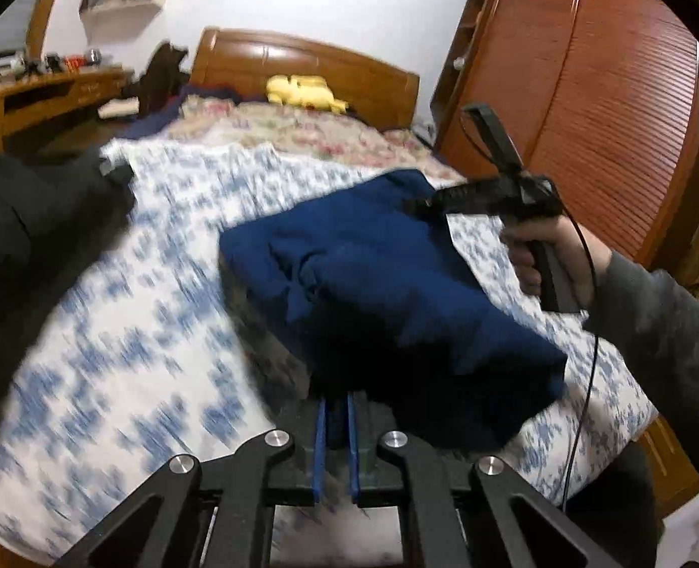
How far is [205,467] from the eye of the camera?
0.213ft

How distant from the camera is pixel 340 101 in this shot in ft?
5.28

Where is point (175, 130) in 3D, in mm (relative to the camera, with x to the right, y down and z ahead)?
(-538, -496, 781)

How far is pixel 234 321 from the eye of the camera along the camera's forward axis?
234 mm

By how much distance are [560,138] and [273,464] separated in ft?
4.44

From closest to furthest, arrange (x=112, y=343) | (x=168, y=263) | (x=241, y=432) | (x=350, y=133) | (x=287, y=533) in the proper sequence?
(x=287, y=533)
(x=241, y=432)
(x=112, y=343)
(x=168, y=263)
(x=350, y=133)

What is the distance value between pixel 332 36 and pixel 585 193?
1624 millimetres

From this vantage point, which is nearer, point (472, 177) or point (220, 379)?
point (220, 379)

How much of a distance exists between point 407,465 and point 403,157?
1285 millimetres

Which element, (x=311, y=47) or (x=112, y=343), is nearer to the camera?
(x=112, y=343)

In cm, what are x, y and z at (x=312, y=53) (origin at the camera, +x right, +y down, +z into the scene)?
(-19.6, -135.6, 144.1)

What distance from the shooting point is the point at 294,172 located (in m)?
0.64

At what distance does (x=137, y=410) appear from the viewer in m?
0.14

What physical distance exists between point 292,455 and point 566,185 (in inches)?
48.97

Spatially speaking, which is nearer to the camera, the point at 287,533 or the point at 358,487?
the point at 358,487

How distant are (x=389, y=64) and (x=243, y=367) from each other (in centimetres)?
208.6

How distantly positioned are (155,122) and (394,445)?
1.19 meters

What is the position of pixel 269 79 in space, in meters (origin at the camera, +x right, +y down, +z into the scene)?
(-0.415, -1.120, 1.388)

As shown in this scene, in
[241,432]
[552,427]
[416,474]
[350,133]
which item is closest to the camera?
[416,474]

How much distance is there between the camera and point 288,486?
62 mm

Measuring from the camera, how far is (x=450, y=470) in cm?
6.7

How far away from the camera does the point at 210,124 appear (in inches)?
36.12

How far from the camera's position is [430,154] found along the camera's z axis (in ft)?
4.88
